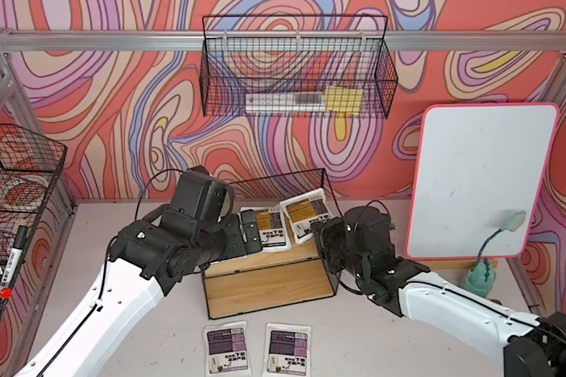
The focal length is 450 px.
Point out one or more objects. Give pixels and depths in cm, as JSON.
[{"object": "pink framed whiteboard", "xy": [468, 177], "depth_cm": 96.3}]
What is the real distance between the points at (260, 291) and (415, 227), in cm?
37.7
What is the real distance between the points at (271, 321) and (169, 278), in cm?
50.4
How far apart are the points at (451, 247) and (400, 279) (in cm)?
45.2
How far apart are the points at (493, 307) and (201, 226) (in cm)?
37.3
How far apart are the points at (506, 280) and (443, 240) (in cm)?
20.5
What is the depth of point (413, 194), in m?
0.976
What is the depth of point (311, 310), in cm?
101.4
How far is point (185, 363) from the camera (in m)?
0.931
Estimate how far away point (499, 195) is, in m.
0.985
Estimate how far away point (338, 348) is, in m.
0.950
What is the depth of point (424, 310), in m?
0.608
